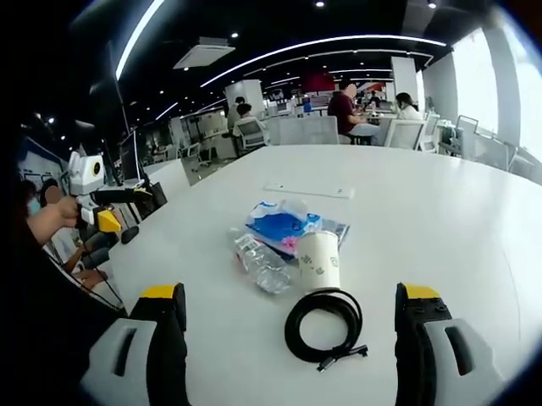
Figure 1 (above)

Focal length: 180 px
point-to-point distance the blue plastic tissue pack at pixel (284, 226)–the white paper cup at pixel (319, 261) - 0.13 meters
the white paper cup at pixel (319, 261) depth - 0.24 meters
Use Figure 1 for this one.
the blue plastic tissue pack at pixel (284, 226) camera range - 0.35 meters
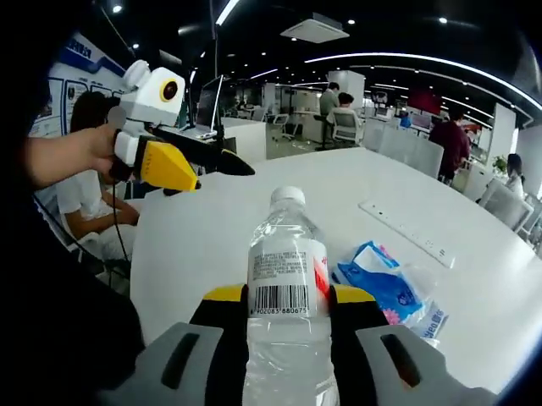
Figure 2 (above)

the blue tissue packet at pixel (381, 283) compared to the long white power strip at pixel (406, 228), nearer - the blue tissue packet
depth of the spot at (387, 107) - 2.69 meters
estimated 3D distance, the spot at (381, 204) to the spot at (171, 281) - 0.55 meters
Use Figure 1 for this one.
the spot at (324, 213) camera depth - 0.44 meters
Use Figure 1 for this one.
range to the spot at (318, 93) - 2.79 meters
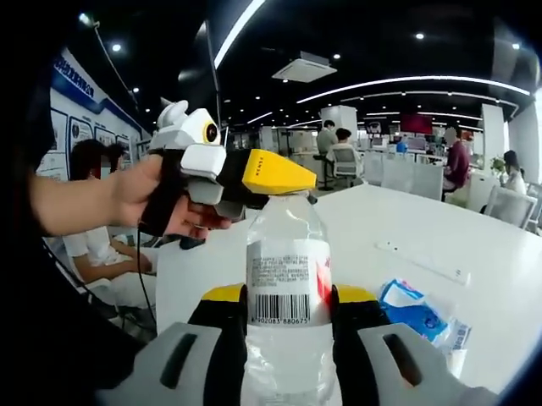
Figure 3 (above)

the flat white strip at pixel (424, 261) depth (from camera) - 0.34 meters
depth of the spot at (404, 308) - 0.19 meters
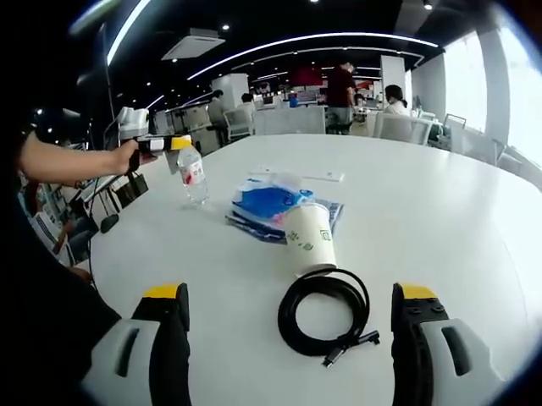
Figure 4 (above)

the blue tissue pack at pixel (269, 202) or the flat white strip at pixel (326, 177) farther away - the flat white strip
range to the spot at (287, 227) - 0.24 meters
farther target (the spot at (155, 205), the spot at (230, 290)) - the spot at (155, 205)
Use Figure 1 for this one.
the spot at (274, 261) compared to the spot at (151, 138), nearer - the spot at (274, 261)
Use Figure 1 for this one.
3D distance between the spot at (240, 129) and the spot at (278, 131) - 1.87 meters
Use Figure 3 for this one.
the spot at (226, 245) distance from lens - 0.53 meters
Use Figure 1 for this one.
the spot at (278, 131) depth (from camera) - 1.35 meters
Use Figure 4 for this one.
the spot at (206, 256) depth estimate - 0.28 meters
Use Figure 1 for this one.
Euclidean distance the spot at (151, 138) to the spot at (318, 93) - 5.02 meters
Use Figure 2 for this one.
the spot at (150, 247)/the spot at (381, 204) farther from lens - the spot at (381, 204)
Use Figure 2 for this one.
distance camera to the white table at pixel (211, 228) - 0.38 meters
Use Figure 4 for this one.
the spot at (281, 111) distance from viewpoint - 1.23 meters
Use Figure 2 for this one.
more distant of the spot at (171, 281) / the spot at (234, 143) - the spot at (234, 143)
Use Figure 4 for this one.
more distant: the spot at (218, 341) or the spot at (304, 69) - the spot at (304, 69)
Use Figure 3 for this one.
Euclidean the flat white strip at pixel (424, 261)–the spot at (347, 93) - 5.49 meters
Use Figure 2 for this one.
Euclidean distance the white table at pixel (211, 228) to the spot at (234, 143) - 1.72 meters
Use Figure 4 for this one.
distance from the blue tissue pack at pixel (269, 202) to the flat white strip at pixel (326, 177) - 0.24 meters
